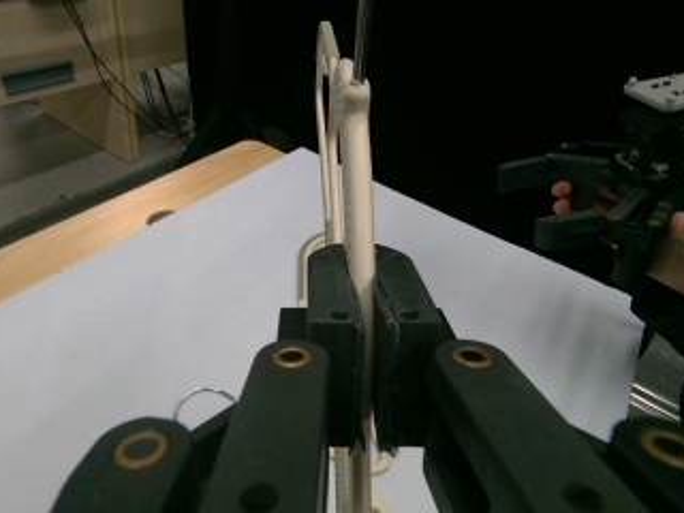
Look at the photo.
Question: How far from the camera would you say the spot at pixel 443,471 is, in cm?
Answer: 7.5 centimeters

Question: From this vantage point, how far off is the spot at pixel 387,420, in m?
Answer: 0.083 meters

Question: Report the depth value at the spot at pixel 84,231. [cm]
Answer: 51.0 centimeters

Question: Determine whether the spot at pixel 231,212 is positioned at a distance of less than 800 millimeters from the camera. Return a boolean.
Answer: true

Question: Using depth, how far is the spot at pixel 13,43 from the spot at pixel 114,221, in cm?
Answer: 105.9 centimeters

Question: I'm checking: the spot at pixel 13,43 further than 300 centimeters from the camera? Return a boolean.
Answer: false

